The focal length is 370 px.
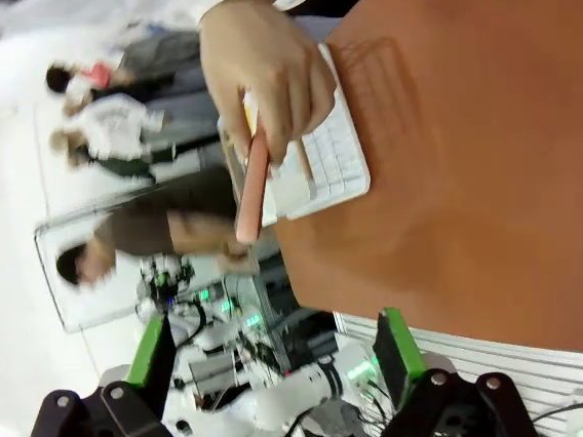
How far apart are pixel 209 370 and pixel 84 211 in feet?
6.612

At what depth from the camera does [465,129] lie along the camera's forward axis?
475mm

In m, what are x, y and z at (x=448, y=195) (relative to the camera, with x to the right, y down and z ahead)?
(0.239, -0.036, 0.539)

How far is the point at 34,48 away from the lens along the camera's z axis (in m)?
3.181

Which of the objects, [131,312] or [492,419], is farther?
[131,312]

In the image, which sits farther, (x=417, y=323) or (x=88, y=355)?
(x=88, y=355)

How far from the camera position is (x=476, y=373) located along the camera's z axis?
0.650 m

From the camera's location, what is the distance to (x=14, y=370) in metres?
3.071

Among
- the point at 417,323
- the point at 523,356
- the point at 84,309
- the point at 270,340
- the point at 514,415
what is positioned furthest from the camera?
the point at 84,309

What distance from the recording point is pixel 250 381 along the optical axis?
272.2cm

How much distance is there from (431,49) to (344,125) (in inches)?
10.69

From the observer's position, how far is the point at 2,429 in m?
2.833

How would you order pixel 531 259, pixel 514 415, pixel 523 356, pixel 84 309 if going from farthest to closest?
1. pixel 84 309
2. pixel 523 356
3. pixel 531 259
4. pixel 514 415

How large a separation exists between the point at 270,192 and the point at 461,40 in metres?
0.564

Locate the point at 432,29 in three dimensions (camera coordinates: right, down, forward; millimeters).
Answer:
(207, -277, 473)

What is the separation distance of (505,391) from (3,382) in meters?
4.697

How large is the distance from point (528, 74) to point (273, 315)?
192.9 cm

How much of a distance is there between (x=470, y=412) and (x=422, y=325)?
624mm

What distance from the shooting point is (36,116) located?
3.623 metres

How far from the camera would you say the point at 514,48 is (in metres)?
0.360

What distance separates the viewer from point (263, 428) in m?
0.838

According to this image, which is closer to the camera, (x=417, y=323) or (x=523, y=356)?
(x=523, y=356)

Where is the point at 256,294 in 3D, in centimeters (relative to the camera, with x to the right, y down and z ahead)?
(-20.2, 43.9, 211.5)
